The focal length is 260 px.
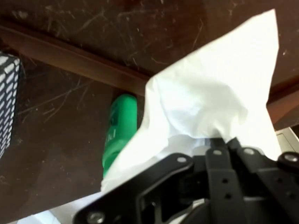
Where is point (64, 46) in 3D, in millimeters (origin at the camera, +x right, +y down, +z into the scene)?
(-72, -56, 228)

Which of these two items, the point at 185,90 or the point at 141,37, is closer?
the point at 185,90

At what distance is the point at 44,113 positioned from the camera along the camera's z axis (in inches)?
10.87

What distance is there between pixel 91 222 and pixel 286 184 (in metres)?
0.070

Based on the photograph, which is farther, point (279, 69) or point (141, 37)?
point (279, 69)

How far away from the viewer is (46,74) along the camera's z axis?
9.88 inches

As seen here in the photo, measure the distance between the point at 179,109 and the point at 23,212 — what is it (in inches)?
12.70

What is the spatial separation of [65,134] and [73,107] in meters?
0.037

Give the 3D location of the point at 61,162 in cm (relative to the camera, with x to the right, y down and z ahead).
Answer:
(-10.3, 6.0, 31.7)

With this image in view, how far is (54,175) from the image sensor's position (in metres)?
0.328

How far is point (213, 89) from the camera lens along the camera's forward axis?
5.27 inches

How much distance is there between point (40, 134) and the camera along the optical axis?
11.47 inches

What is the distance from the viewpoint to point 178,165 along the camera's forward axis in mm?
115

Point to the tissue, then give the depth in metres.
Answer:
(203,80), 0.133 metres

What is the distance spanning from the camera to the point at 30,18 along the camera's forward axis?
0.732ft

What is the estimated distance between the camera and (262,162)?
11.3 centimetres

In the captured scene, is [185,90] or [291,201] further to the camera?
[185,90]

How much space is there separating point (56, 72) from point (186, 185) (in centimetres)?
18.1
